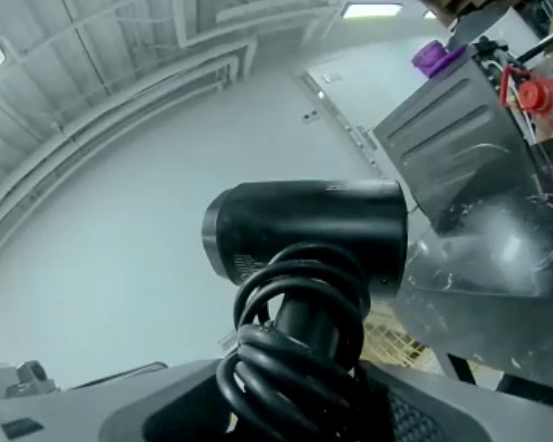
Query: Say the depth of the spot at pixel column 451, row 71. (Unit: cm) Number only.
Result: 53.3
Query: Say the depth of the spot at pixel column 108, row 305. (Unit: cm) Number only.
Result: 165.4
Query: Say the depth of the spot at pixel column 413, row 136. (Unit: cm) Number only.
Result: 77.9
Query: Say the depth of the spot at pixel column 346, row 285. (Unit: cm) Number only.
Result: 10.1
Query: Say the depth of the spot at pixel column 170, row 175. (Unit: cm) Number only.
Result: 199.1
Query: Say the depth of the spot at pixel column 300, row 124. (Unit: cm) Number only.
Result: 241.3
